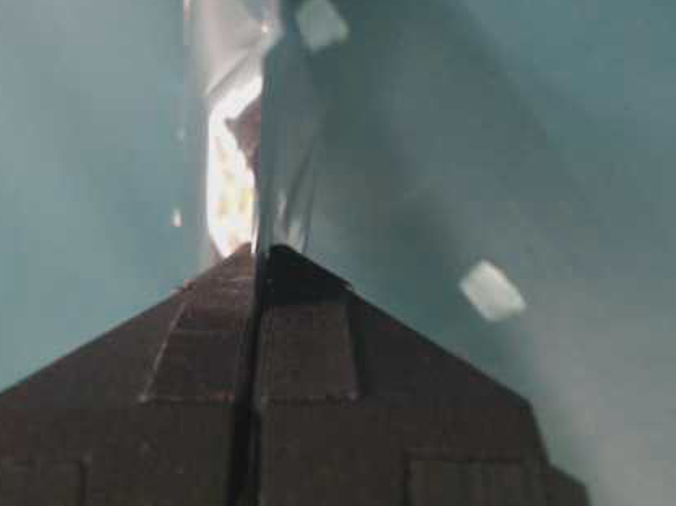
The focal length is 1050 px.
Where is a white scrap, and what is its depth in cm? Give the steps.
Location: (493, 291)
Opposite edges: (470, 268), (512, 317)
Size in pixels = sqrt((512 - 470)^2 + (317 - 268)^2) = 65 px
Real size ≈ 1.8 cm
Depth = focal length * real size / size in pixels = 1050 * 1.8 / 65 = 29.1 cm
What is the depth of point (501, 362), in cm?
29.6
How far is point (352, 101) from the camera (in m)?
0.286
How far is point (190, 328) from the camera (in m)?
0.115
